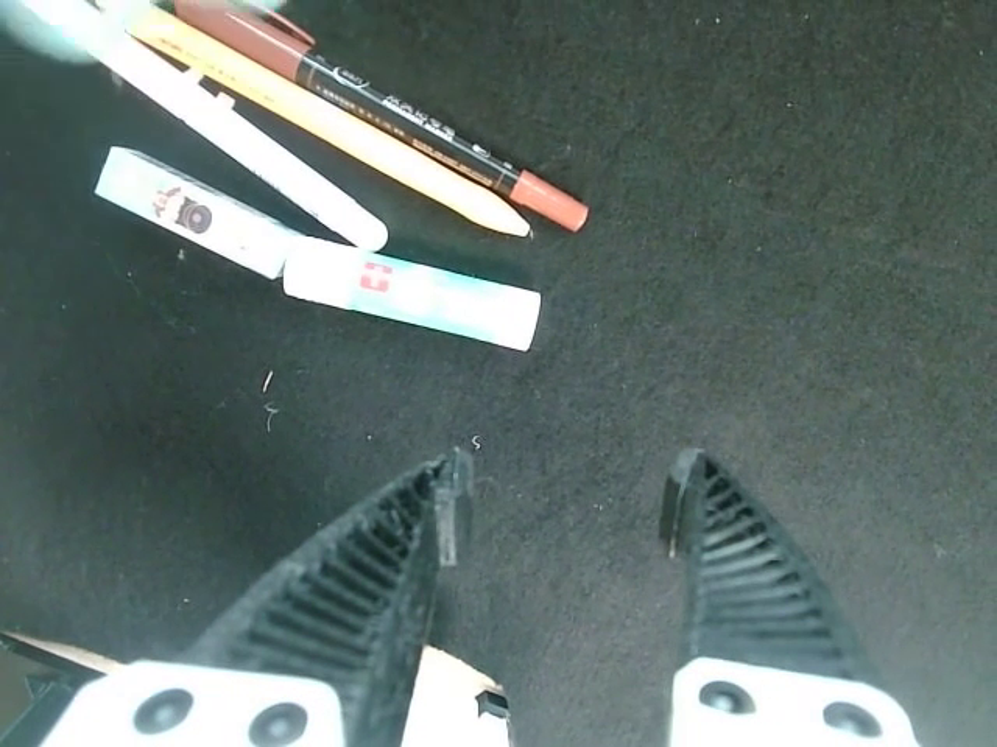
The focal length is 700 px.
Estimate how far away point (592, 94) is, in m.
0.238
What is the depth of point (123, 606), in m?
0.262
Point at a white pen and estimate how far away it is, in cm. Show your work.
Pixel: (175, 89)
Endpoints: (196, 130), (220, 97)
Size in the image = sqrt((220 - 196)^2 + (130 - 97)^2) = 41 px
Real size ≈ 1.3 cm
Distance = focal length * real size / size in the image = 700 * 1.3 / 41 = 22.2 cm
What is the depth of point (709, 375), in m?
0.259
